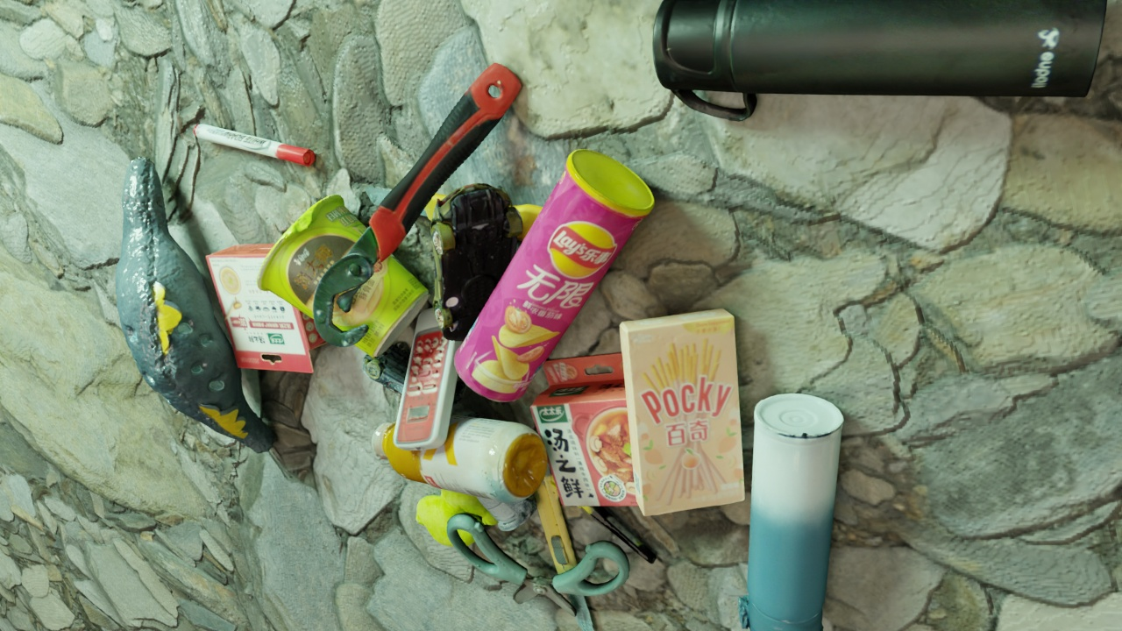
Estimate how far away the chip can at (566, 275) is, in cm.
63.3
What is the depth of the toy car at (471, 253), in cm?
66.8
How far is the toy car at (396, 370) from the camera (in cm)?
77.5
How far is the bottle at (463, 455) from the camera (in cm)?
73.2
